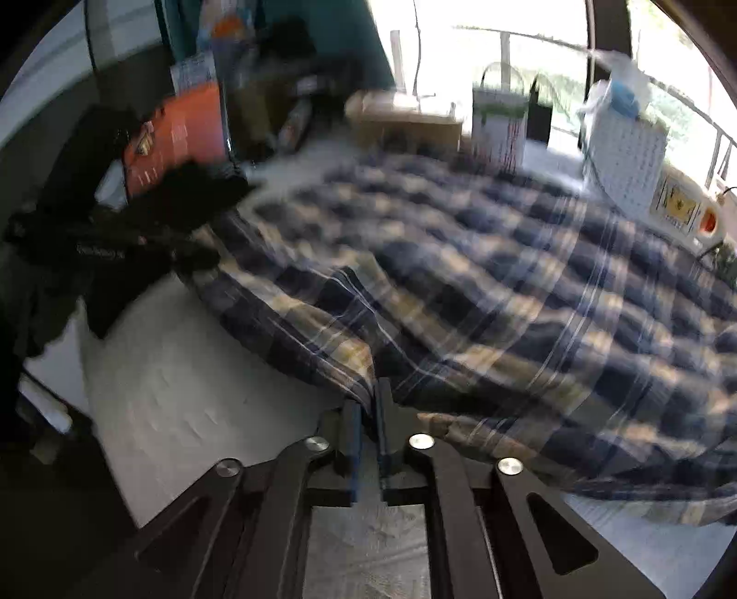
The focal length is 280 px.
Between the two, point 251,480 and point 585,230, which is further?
point 585,230

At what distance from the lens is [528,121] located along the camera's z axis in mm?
276

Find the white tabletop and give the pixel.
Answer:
[184, 392]

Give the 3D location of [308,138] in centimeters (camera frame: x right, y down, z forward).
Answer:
(-9.1, -28.0, 38.5)

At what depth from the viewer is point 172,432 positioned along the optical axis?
5.05 inches

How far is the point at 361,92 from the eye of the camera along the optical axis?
1.092ft

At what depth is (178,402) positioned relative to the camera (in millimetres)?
141

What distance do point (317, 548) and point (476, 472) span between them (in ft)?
0.264

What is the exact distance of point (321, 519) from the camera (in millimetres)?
98

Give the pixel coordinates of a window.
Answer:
(529, 50)

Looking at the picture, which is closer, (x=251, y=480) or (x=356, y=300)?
(x=251, y=480)

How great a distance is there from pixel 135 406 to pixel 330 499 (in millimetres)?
170

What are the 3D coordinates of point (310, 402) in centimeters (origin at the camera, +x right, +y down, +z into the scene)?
(-2.8, 4.4, 13.6)

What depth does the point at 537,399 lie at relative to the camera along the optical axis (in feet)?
0.300

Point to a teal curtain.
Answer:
(349, 41)

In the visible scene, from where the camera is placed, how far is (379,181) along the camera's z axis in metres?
0.225

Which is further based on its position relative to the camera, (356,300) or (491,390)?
(356,300)

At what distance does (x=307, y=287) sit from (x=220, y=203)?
0.230 meters

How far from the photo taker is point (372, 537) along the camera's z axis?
0.091m

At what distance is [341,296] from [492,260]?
8.3 cm
